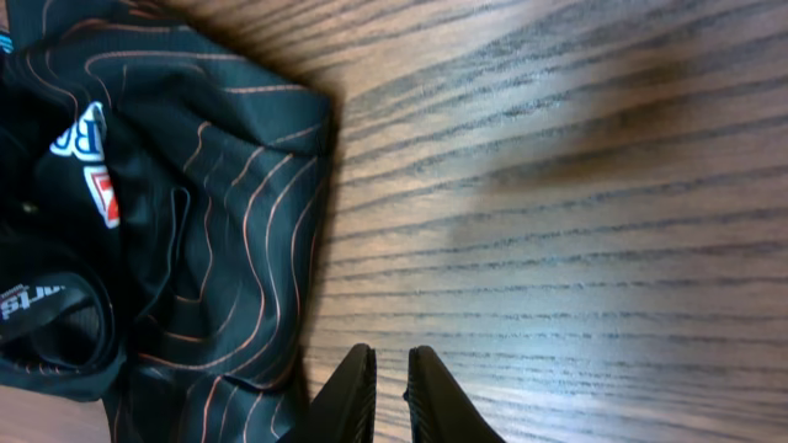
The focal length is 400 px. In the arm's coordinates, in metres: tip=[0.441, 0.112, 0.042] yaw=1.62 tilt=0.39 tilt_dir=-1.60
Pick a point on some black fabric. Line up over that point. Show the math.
Black fabric: pixel (195, 140)
Where the gripper would land: (445, 271)
Error right in the picture ~ -0.092 m
Error up in the picture ~ 0.040 m
Picture right, in the arm's axes = (cos(yaw), sin(yaw)) = (cos(1.62), sin(1.62)) = (-0.049, 0.999)
Picture up, in the arm's axes = (-sin(yaw), cos(yaw)) = (-0.999, -0.049)
Move = error right * picture right + error up * picture up = -0.092 * (-0.049, 0.999) + 0.040 * (-0.999, -0.049) = (-0.035, -0.094) m
New position = tip + move = (0.441, 0.112) + (-0.035, -0.094) = (0.406, 0.018) m
Length of the move = sqrt((-0.035)**2 + (-0.094)**2) = 0.100 m
Lined up already (within 0.02 m)? 0.100 >= 0.02, so no
